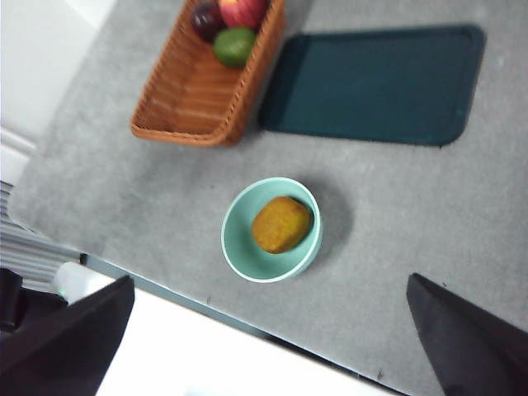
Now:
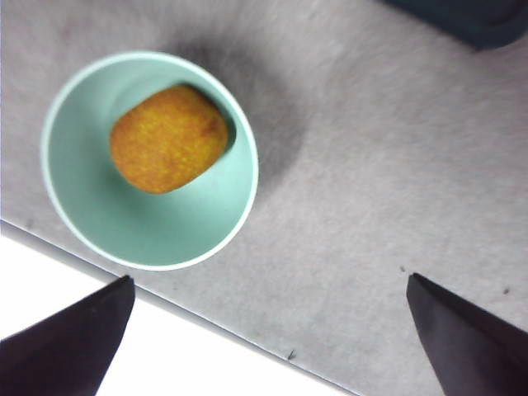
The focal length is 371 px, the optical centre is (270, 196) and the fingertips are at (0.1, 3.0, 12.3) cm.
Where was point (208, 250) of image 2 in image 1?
[286, 272]
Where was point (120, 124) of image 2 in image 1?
[257, 217]
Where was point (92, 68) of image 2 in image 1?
[250, 187]
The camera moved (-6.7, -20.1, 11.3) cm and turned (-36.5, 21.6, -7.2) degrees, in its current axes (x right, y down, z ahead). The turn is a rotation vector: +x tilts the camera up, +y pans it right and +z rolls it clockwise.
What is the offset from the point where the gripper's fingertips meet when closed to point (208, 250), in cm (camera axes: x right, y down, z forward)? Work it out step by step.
Match in image 1: (286, 272)
Lens distortion: small
Corrected for the turn = (286, 272) rotated by (36.5, -21.6, 7.2) degrees = (137, 9)
Shift in y = 9 - 250 = -241 px
Pixels from centre = 9 - 196 = -187 px
Depth = (focal length × move down - pixels from centre × move ahead) / shift = (371 × (-20.1) - (-187) × 11.3) / (-241) = (-7457.1 - (-2113.1)) / (-241) = -5344 / (-241) = 22.2 cm
Right of the camera = (x - centre x) × depth / focal length = (208 - 270) × 22.2 / 371 = -3.7 cm
Down from the camera = (y - centre y) × depth / focal length = (250 - 196) × 22.2 / 371 = 3.2 cm
From the fingertips = (right, down, depth) - fingertips = (-3.7, 3.2, 22.2) - (0.1, 3.0, 12.3) = (-3.8, 0.2, 9.9) cm
Between the fingers? no
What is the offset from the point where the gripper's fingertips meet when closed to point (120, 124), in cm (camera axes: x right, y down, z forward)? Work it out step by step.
Match in image 1: (257, 217)
Lens distortion: small
Corrected for the turn = (257, 217) rotated by (36.5, -21.6, 7.2) degrees = (99, -77)
Shift in y = -77 - 124 = -201 px
Pixels from centre = -77 - 196 = -273 px
Depth = (focal length × move down - pixels from centre × move ahead) / shift = (371 × (-20.1) - (-273) × 11.3) / (-201) = (-7457.1 - (-3084.9)) / (-201) = -4372.2 / (-201) = 21.8 cm
Right of the camera = (x - centre x) × depth / focal length = (120 - 270) × 21.8 / 371 = -8.8 cm
Down from the camera = (y - centre y) × depth / focal length = (124 - 196) × 21.8 / 371 = -4.2 cm
From the fingertips = (right, down, depth) - fingertips = (-8.8, -4.2, 21.8) - (0.1, 3.0, 12.3) = (-8.9, -7.2, 9.5) cm
Between the fingers? no
